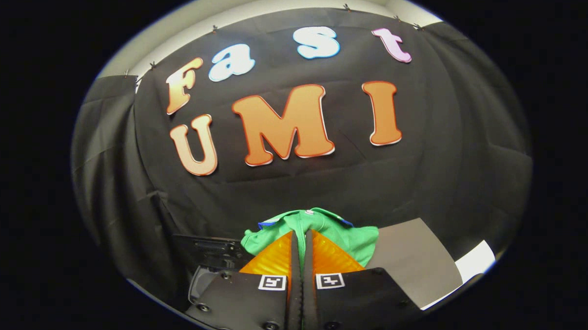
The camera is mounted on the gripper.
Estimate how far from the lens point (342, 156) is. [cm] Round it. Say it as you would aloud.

sixty-two centimetres

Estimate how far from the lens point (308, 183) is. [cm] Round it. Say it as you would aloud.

sixty-seven centimetres

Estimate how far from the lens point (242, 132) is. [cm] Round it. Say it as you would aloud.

sixty-one centimetres

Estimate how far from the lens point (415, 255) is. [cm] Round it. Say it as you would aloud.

thirty-one centimetres

